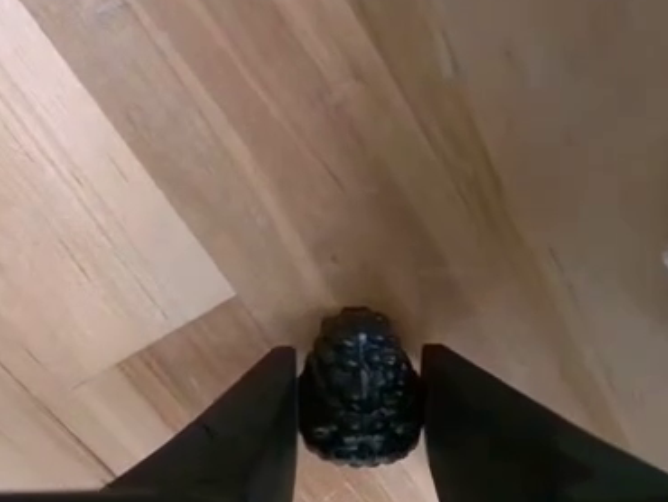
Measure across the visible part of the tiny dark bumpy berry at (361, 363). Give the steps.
True size ≈ 2.8 cm
Edge pixels: (361, 307), (361, 466)
Size in the image = 466 − 307 = 159 px
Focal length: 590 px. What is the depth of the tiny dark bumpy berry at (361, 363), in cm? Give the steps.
Distance from the camera = focal length × true size ÷ size in the image = 590 × 2.8 ÷ 159 = 10.4 cm
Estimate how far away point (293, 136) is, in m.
0.103
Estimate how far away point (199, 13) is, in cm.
9.5
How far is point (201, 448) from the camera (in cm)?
6.7
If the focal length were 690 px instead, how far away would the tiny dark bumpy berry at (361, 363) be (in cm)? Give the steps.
Distance from the camera = focal length × true size ÷ size in the image = 690 × 2.8 ÷ 159 = 12.2 cm
